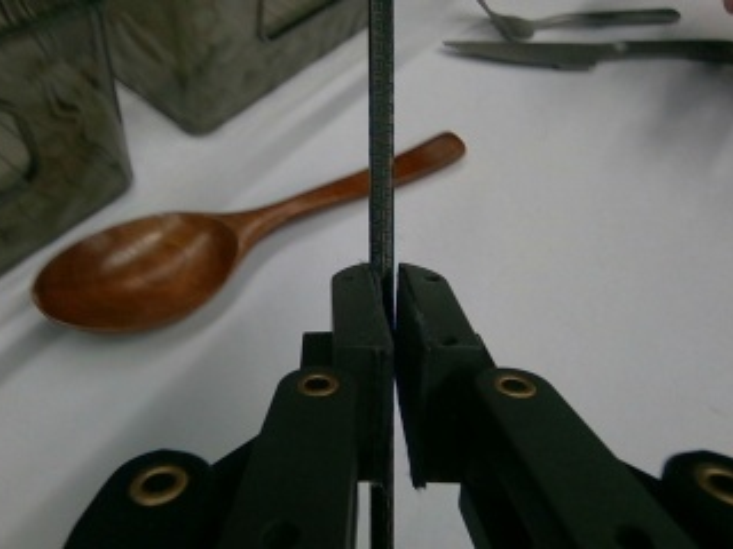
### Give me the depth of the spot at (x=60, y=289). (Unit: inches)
The spot at (x=60, y=289) sits about 6 in away.

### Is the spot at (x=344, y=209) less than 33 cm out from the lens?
yes

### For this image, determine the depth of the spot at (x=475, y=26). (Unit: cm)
It's roughly 30 cm from the lens.

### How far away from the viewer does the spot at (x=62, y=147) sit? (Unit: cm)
Estimated at 15 cm.

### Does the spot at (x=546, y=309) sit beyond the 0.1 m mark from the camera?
yes

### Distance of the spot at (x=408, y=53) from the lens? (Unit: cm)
Depth: 27 cm.

